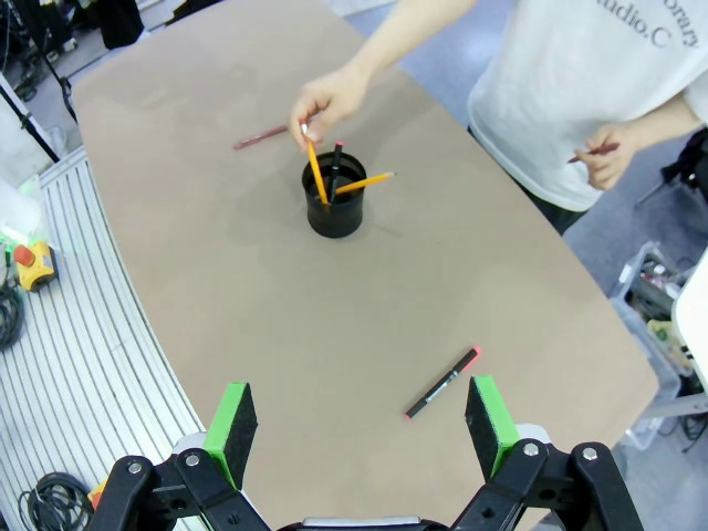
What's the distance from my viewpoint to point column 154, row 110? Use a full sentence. The distance from the camera to point column 154, row 110 is 26.1 inches.
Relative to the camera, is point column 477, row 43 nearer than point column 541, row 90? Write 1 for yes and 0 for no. 0
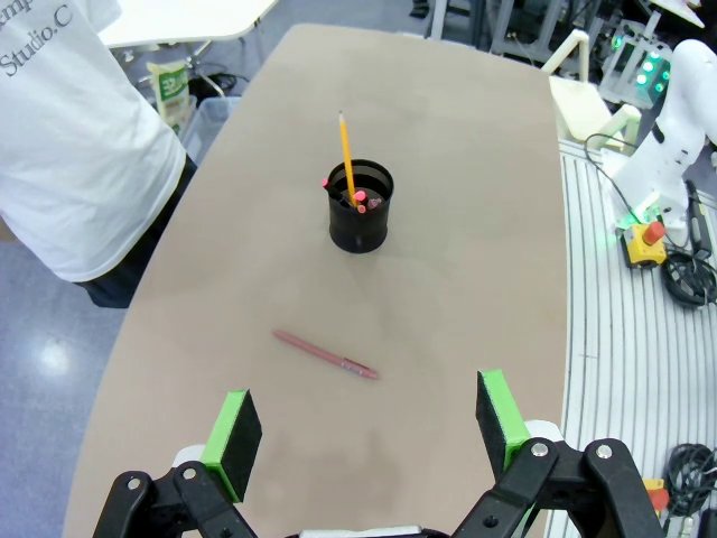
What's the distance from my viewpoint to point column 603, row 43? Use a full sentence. The distance from the camera to point column 603, row 43 is 81.3 inches.
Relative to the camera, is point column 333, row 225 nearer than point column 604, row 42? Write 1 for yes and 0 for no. 1
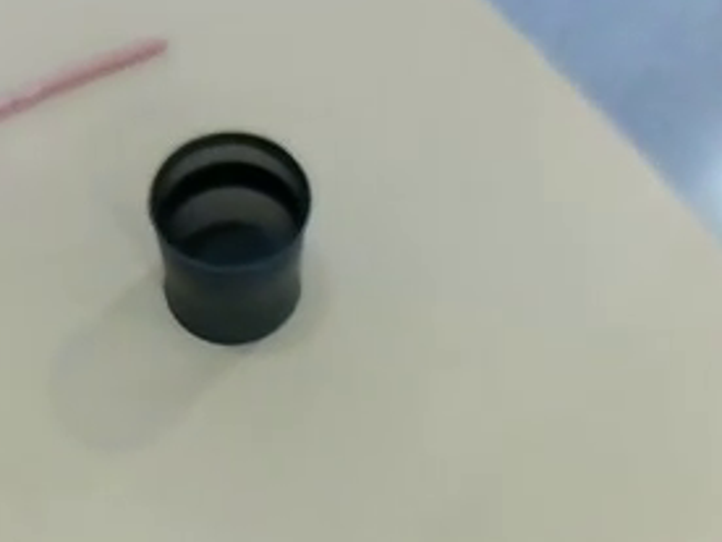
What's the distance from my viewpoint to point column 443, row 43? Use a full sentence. The distance from the camera to point column 443, row 43 is 26.4 inches.
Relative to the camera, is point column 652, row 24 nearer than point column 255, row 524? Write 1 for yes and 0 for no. 0
